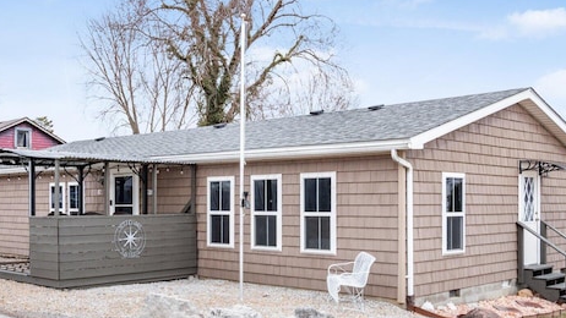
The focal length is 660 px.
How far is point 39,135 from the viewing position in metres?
29.2

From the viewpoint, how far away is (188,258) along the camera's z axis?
42.7 ft

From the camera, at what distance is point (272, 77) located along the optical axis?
29.2 meters

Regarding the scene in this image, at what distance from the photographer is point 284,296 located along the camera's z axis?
10575 millimetres

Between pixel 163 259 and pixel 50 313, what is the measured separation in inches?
141

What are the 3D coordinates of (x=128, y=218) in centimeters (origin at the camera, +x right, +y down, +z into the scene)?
(-284, 109, 1210)

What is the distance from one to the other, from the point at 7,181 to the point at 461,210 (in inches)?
483

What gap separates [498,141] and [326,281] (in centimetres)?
410

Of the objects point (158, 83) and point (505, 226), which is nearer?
point (505, 226)

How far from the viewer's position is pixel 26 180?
1696 centimetres

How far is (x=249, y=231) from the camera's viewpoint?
474 inches

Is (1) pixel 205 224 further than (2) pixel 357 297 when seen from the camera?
Yes

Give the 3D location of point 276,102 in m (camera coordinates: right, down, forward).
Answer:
(-0.31, -2.68, 31.21)

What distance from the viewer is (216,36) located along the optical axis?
28.1 m

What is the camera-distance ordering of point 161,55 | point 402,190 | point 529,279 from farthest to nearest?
1. point 161,55
2. point 529,279
3. point 402,190

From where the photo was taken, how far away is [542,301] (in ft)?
37.5

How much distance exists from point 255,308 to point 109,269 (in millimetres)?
3716

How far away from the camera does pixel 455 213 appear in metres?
10.8

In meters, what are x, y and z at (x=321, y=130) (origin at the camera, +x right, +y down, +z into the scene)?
(0.70, -0.52, 12.03)

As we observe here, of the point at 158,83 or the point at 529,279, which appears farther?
the point at 158,83

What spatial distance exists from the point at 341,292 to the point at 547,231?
17.0 ft

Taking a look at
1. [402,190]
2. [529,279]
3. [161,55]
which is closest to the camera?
[402,190]

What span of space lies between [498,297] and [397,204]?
323cm
